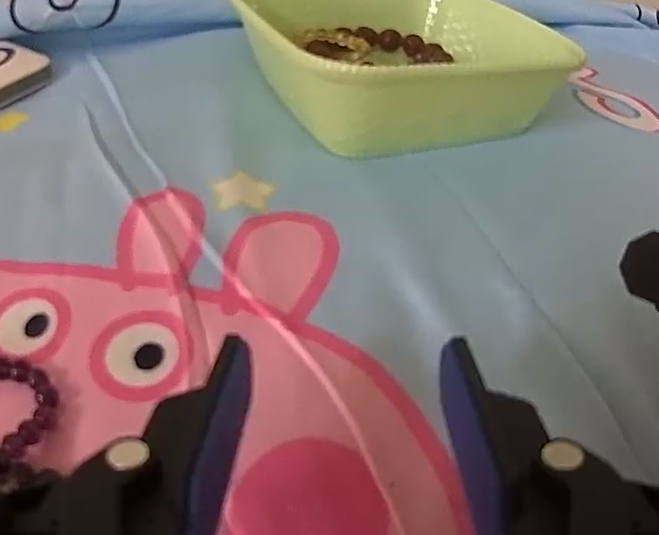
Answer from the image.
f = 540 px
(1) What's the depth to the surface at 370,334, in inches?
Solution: 7.0 inches
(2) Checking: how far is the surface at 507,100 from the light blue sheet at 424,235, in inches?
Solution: 3.8 inches
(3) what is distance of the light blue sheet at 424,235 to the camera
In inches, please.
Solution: 8.6 inches
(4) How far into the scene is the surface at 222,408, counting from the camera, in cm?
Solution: 9.7 centimetres
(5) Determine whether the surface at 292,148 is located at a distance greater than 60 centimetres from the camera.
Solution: No
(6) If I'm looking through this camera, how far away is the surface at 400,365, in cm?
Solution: 17.1 centimetres
